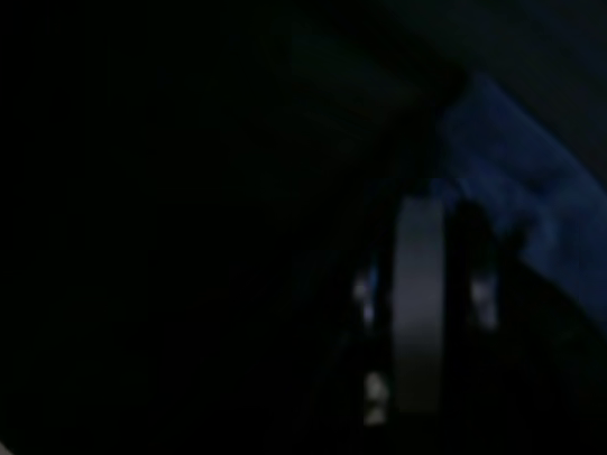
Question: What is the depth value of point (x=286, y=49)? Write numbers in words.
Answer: two hundred eleven millimetres

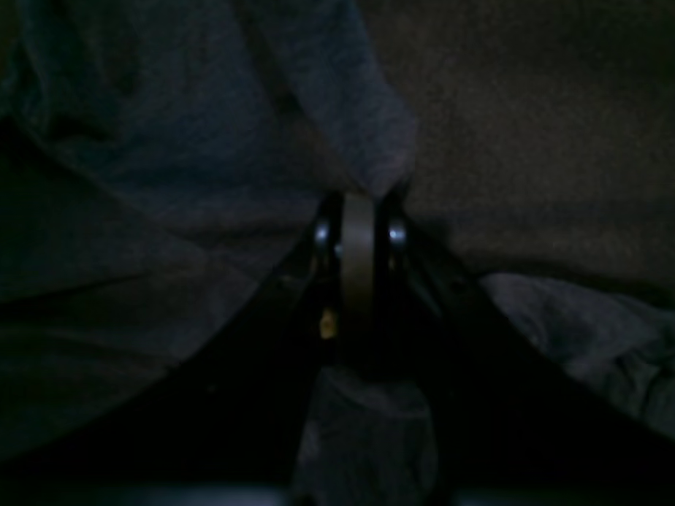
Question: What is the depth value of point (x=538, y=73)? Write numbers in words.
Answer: one hundred fifty-one millimetres

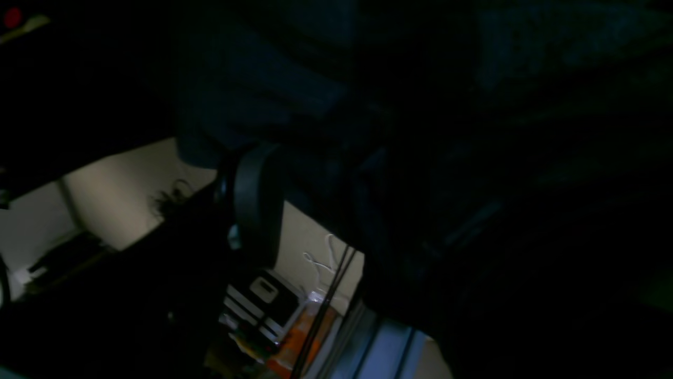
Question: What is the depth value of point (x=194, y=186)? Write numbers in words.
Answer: one thousand seven hundred forty-one millimetres

